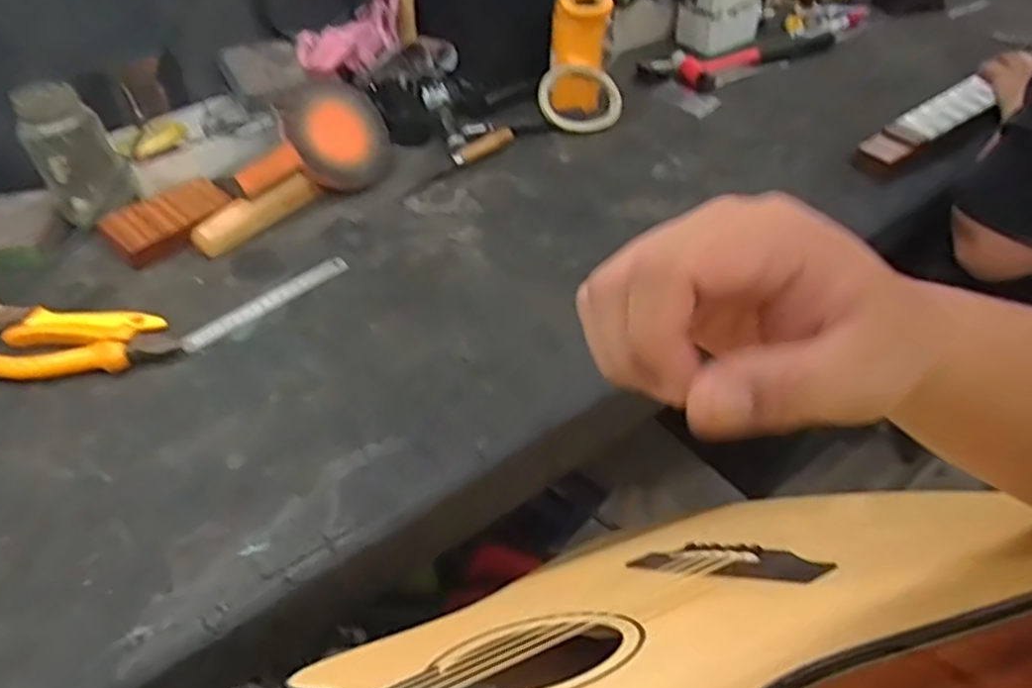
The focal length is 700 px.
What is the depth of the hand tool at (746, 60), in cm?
97.3
